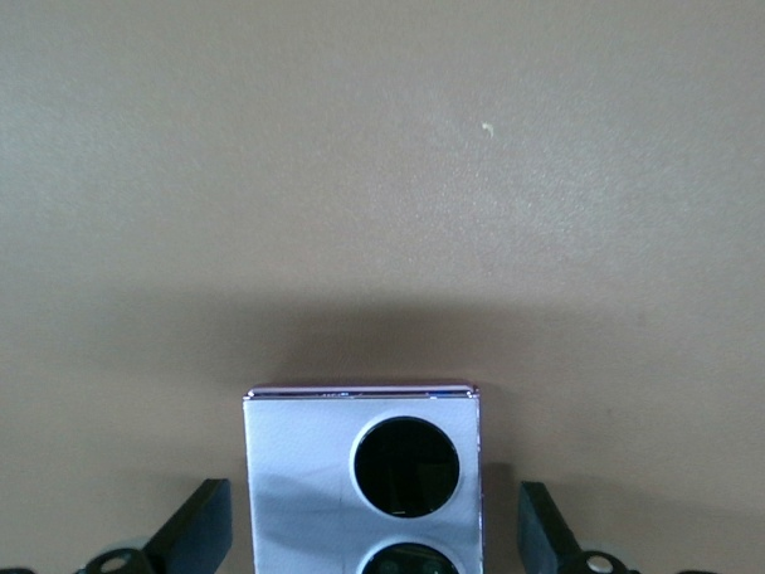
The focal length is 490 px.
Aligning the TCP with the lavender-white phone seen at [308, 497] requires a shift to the left.
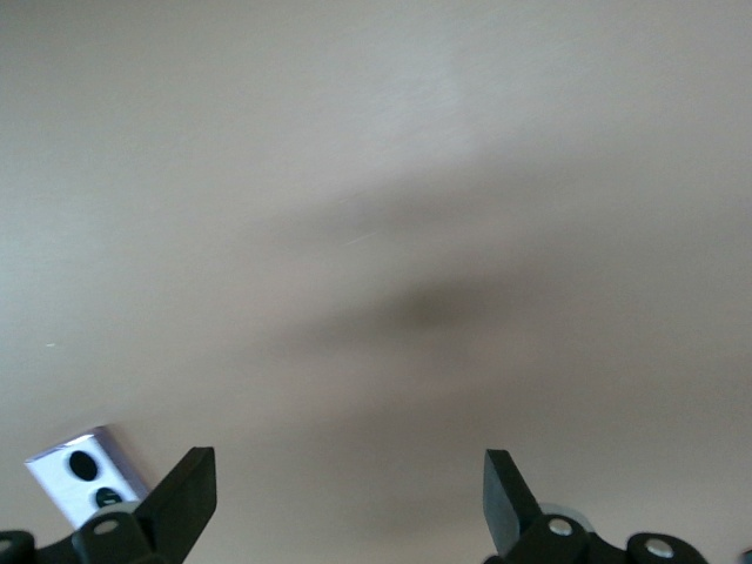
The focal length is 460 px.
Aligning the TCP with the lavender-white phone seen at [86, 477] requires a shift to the left.
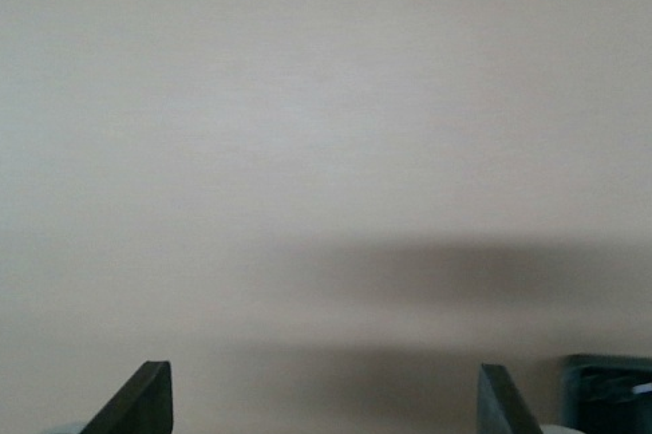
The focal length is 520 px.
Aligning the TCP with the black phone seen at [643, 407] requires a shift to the right.
